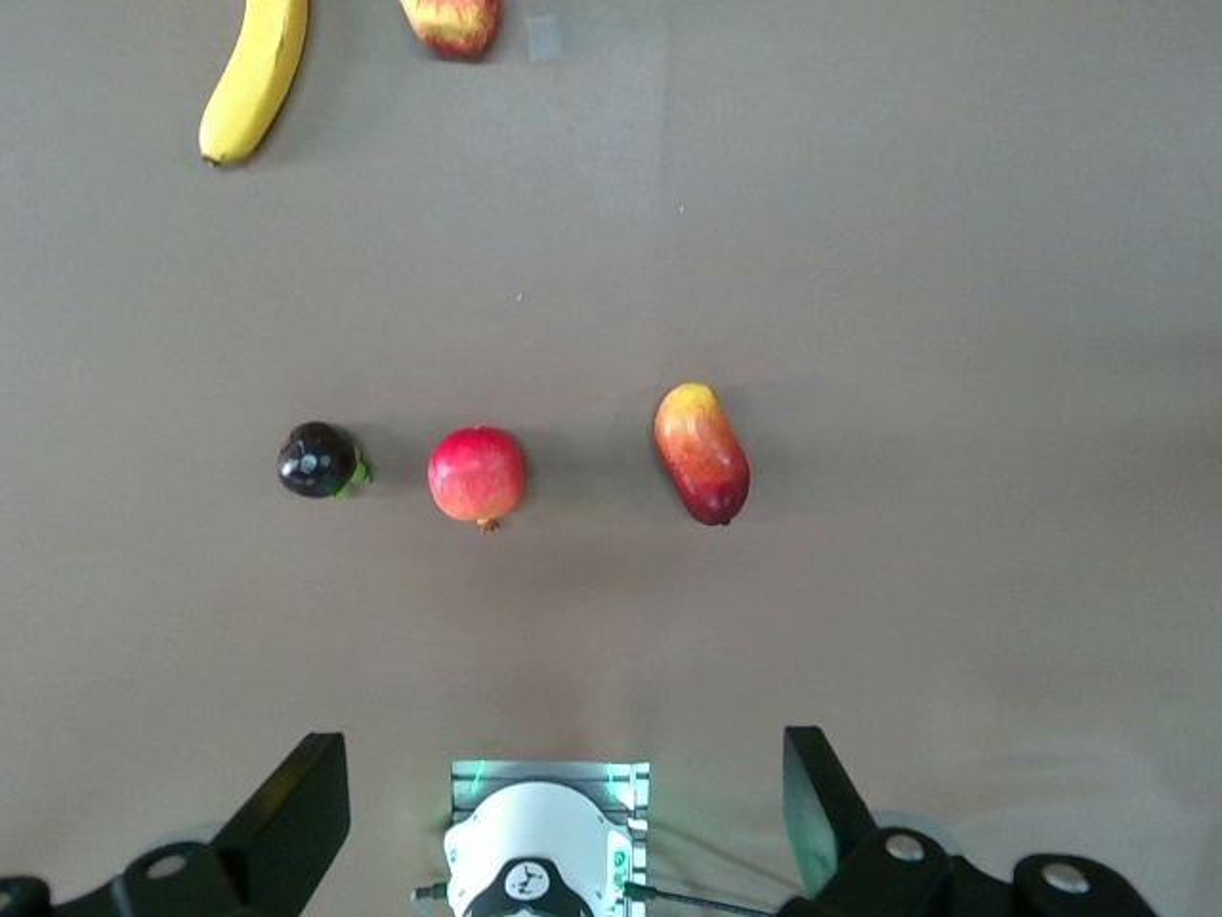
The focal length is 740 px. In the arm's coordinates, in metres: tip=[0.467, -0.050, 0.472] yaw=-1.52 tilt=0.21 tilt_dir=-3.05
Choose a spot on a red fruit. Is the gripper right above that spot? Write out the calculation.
Red fruit: at (478, 469)
Spot straight below the gripper: (598, 374)
Offset right in the image ≈ -0.095 m
Offset up in the image ≈ -0.061 m
Image right, in the arm's axes = (cos(yaw), sin(yaw)) = (cos(-1.52), sin(-1.52)) = (0.051, -0.999)
Image up, in the arm's axes = (-sin(yaw), cos(yaw)) = (0.999, 0.051)
Move = offset right * image right + offset up * image up = -0.095 * (0.051, -0.999) + (-0.061) * (0.999, 0.051) = (-0.066, 0.092) m
Target = tip + move = (0.467, -0.050) + (-0.066, 0.092) = (0.401, 0.042) m
Length of the move = sqrt((-0.066)^2 + 0.092^2) = 0.113 m
Lined up (within 0.02 m)? 0.113 >= 0.02, so no
